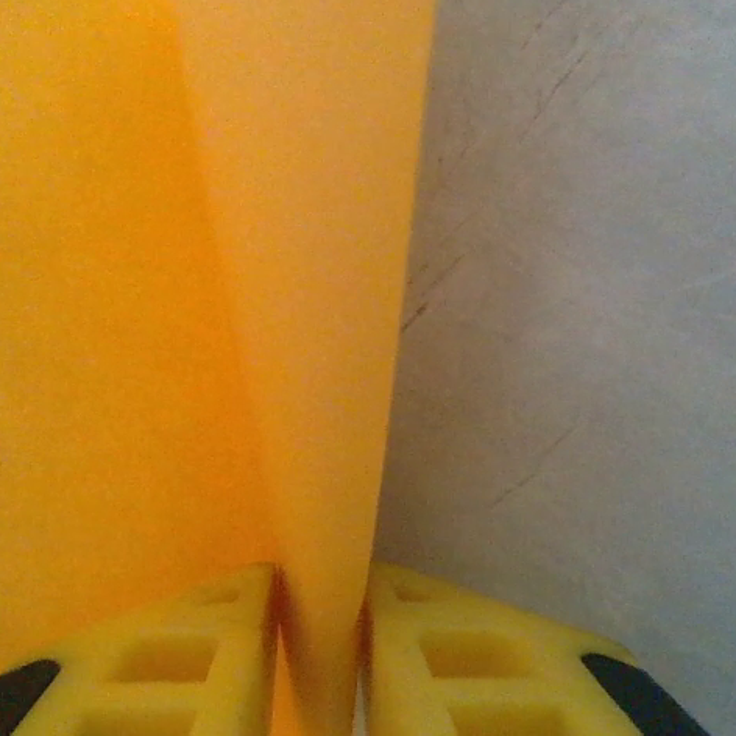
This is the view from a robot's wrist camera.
The horizontal offset in the image from the tool tip to the orange-yellow paper at pixel 89,384 is 0.04 m left.
The z-distance from the camera to the orange-yellow paper at pixel 89,384 is 0.10 m.
